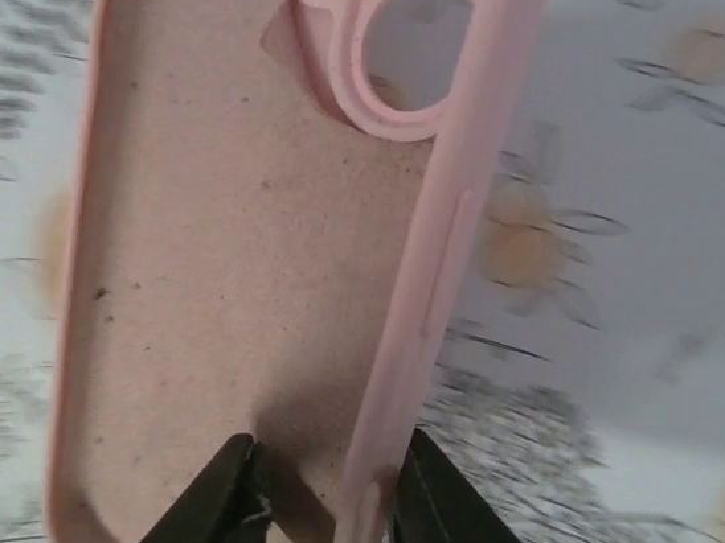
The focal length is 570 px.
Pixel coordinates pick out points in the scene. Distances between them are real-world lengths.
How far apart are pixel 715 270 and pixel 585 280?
21 mm

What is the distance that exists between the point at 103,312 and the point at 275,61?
0.06 metres

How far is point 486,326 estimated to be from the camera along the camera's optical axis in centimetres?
10.8

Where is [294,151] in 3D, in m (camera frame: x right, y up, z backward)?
(-0.012, 0.020, -0.094)

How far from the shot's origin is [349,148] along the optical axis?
9.2 centimetres

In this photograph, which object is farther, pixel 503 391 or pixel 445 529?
pixel 503 391

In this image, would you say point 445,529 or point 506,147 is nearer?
point 445,529

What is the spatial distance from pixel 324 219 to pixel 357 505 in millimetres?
45

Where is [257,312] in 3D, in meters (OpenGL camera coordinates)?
(-0.018, -0.007, -0.098)

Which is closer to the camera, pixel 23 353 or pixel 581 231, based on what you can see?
pixel 581 231

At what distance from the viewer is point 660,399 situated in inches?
4.22

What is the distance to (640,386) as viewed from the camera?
0.352 feet

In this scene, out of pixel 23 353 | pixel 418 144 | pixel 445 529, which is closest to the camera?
pixel 445 529

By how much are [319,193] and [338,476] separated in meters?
0.05

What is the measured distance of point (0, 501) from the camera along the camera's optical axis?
13.4 cm

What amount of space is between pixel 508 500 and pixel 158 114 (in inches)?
3.94

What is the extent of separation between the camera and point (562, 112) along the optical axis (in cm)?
9.8

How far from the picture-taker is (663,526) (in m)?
0.11

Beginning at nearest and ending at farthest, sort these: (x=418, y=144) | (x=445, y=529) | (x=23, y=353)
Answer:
(x=445, y=529)
(x=418, y=144)
(x=23, y=353)

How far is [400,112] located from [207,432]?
0.219ft

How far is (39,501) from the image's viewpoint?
0.13 m

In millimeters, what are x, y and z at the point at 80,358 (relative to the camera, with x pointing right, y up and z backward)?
(-58, -18, -112)

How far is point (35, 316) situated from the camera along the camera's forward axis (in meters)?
0.12
